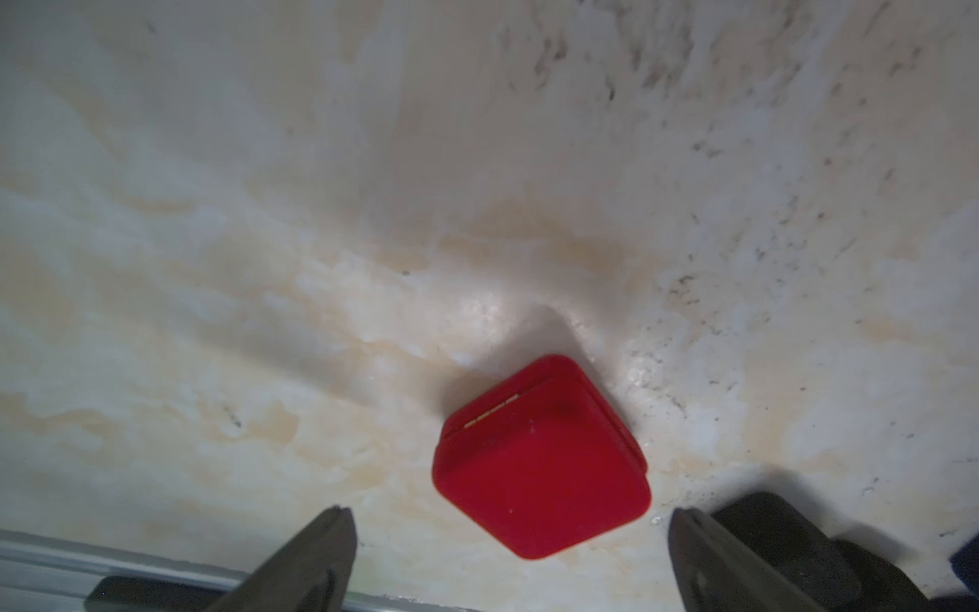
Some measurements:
Lining the jaws up with the loose red box at x=541, y=460 requires a translation of 12 mm to the right and 10 mm up.
Projected onto the approach axis, the distance from the fingertips to the loose red box at x=541, y=460 comes to 9 mm.
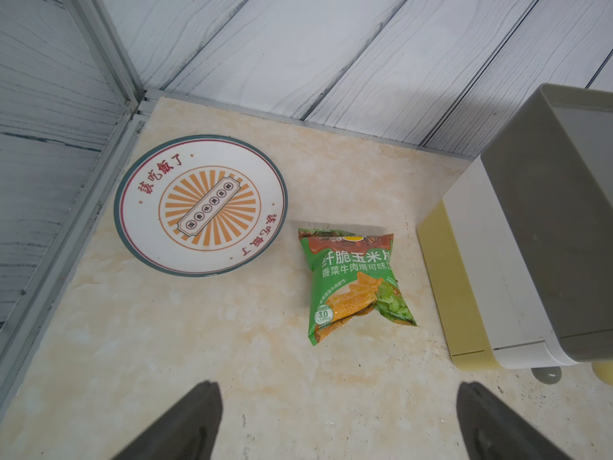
Lining the jaws up with the drawer at x=575, y=222 requires a translation of 176 mm to the right and 18 mm up.
Projected onto the approach axis, the distance from the fingertips to the drawer at x=575, y=222 comes to 109 mm.
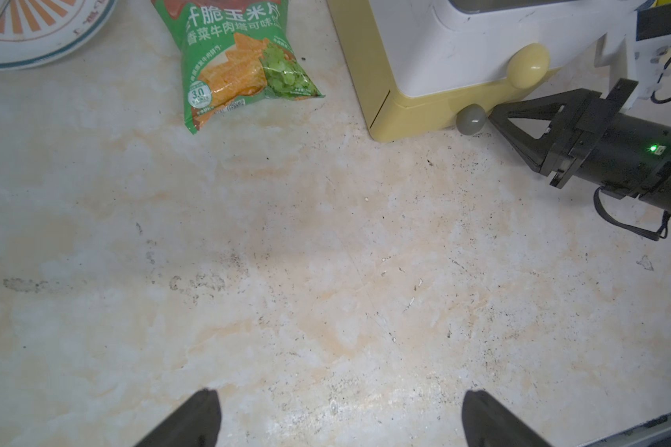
Lining the jaws up with the green snack packet at x=240, y=60 requires a translation of 77 mm to the left and 120 mm up.
Projected onto the approach axis, the distance from the fingertips to the grey knob at x=470, y=119 comes to 235 mm.
